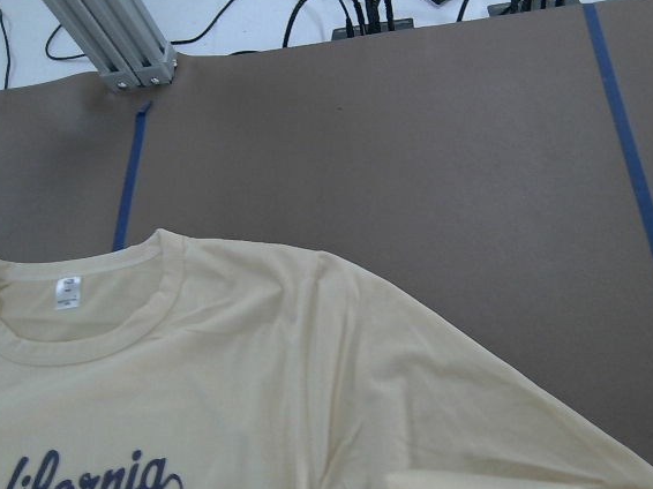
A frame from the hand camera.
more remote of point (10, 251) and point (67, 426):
Point (10, 251).
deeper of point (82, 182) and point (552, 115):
Point (82, 182).
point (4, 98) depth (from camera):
21 inches.
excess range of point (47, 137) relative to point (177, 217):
3 inches.
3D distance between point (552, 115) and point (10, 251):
18 inches.
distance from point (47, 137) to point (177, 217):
7 inches.
